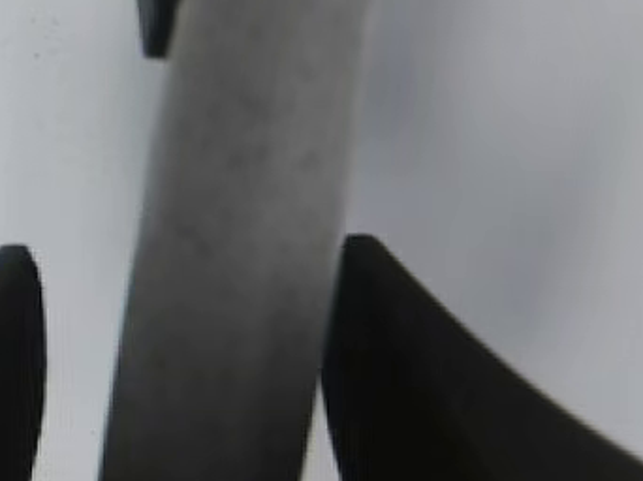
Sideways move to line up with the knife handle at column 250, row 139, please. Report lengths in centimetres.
right: 0.5
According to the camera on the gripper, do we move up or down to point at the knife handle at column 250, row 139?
up
